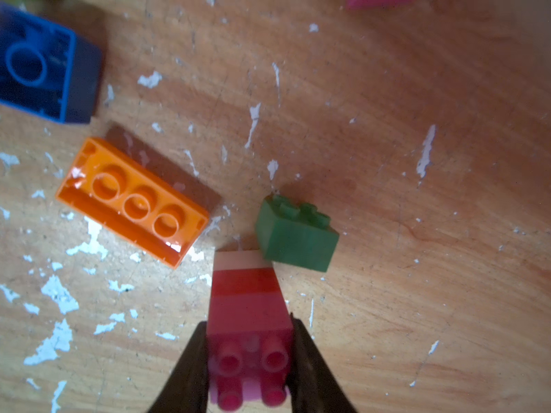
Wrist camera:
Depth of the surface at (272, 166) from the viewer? Maybe 12.8 cm.
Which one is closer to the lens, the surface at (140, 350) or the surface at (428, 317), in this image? The surface at (140, 350) is nearer the lens.
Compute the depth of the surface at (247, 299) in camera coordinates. Maybe 9.4 cm.
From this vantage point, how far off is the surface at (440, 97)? About 13.9 cm.
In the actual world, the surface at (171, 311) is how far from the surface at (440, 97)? approx 19.5 cm
